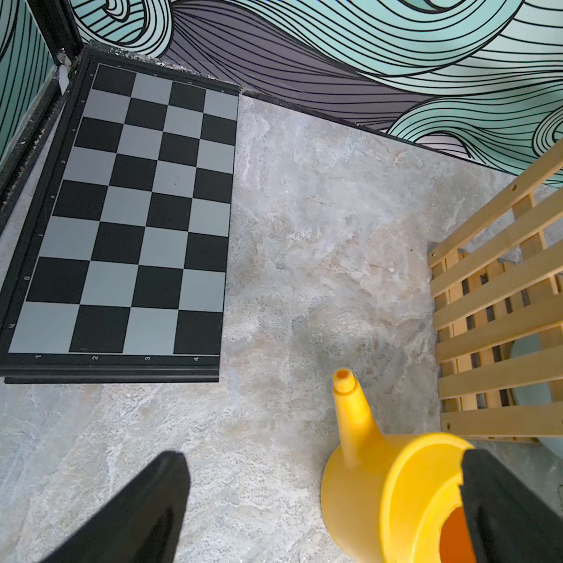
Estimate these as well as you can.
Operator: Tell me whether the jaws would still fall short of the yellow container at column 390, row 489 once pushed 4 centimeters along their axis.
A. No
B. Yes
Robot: B.
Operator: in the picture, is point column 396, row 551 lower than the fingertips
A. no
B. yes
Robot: B.
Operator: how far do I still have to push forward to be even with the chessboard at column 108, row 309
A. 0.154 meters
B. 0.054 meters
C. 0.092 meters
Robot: A.
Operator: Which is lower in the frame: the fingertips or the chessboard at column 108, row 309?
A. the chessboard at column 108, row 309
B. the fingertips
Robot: B.
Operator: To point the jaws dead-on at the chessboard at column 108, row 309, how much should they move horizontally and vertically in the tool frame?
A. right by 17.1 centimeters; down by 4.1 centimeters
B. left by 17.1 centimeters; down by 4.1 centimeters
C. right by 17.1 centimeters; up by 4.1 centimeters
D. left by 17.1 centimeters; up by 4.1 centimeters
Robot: B.
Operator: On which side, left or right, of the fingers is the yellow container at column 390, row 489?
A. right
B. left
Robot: A.
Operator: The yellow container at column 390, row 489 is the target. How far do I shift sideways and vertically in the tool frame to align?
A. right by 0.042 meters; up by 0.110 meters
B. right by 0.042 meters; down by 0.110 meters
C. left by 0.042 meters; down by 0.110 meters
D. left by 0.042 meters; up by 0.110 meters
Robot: B.
